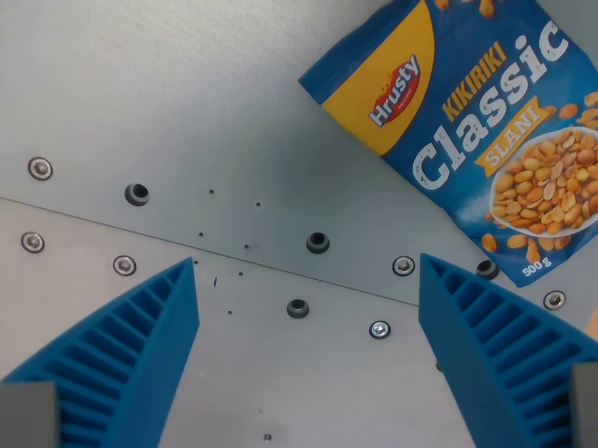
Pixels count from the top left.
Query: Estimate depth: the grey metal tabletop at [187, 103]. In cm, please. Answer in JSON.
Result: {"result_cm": 39.4}
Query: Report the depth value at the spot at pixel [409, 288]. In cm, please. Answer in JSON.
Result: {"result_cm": 46.2}
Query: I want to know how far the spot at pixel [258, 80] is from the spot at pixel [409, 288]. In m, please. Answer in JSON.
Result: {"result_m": 0.204}
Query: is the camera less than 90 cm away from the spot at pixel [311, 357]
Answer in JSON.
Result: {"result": true}
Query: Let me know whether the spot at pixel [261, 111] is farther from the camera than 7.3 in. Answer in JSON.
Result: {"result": true}
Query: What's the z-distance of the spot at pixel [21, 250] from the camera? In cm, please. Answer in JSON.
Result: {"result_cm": 43.9}
